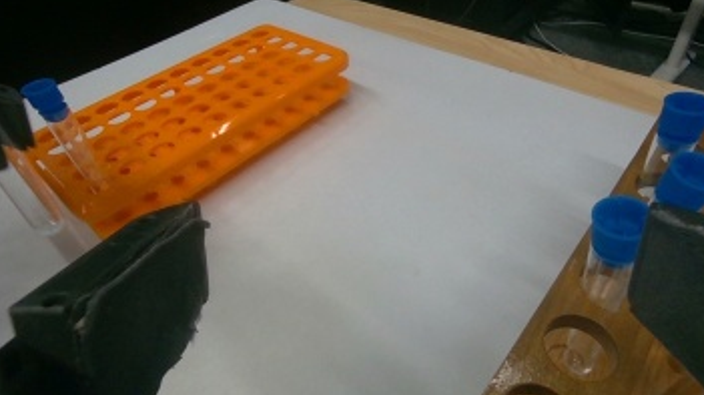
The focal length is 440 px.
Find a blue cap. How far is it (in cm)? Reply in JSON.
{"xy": [618, 211], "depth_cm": 12.7}
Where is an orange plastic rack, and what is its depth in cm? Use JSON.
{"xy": [183, 127], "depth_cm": 31.9}
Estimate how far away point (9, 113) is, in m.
0.17
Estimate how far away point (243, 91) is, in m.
0.35
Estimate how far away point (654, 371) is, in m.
0.13
